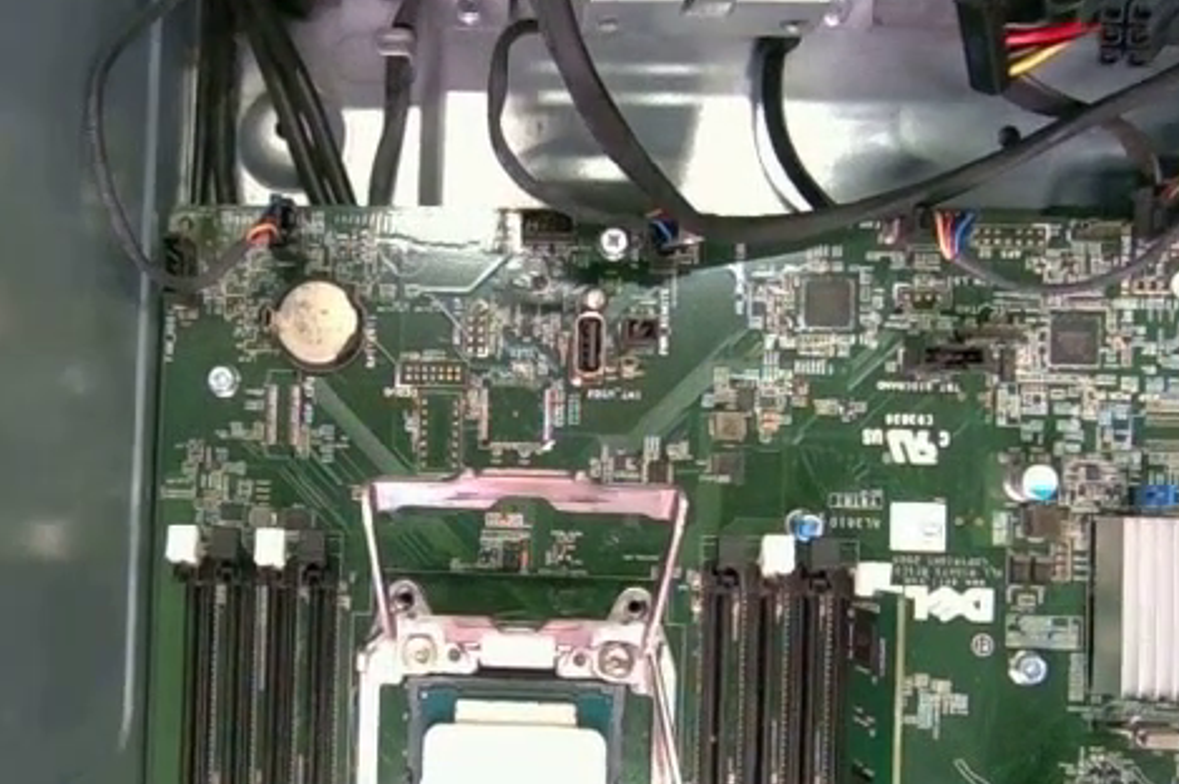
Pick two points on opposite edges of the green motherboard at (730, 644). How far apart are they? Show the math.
Actual span ≈ 22.7 cm
Endpoints: (153, 623), (1105, 658)
Span in pixels = sqrt((1105 - 153)^2 + (658 - 623)^2) = 953 px
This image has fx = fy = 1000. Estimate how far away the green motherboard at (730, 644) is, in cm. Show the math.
Depth = focal length * actual span / span in pixels = 1000 * 22.7 / 953 = 23.8 cm
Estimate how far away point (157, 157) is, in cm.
24.4
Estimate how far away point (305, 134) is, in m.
0.258
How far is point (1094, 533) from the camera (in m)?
0.232
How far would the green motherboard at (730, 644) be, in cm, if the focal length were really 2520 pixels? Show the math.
Depth = focal length * actual span / span in pixels = 2520 * 22.7 / 953 = 60.0 cm
